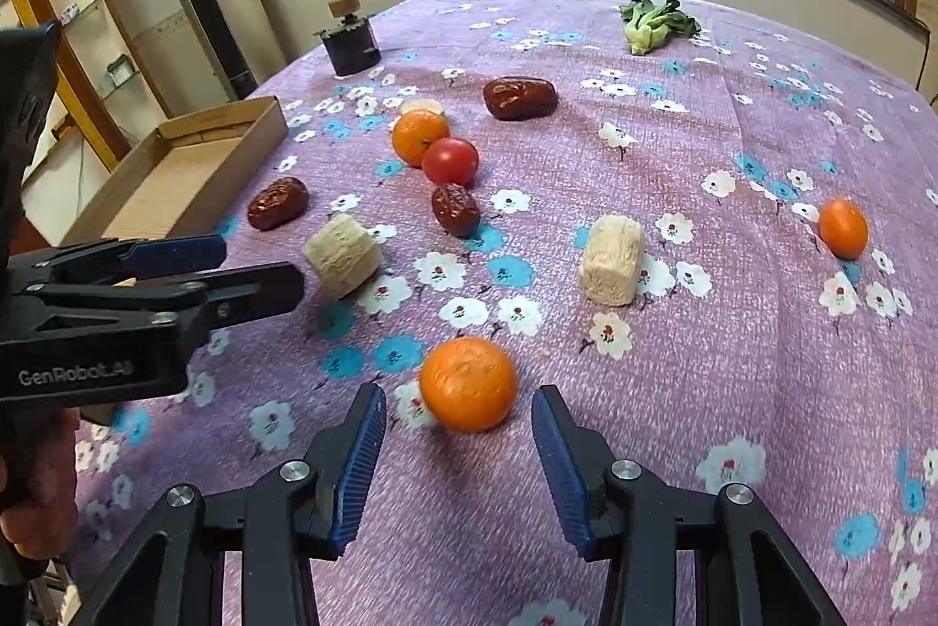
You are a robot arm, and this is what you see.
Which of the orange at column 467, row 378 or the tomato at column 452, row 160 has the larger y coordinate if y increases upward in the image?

the tomato

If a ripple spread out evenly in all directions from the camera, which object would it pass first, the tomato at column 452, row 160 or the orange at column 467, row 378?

the orange

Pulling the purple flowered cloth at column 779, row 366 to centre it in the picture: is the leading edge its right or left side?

left

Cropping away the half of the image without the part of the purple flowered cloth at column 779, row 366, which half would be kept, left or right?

right

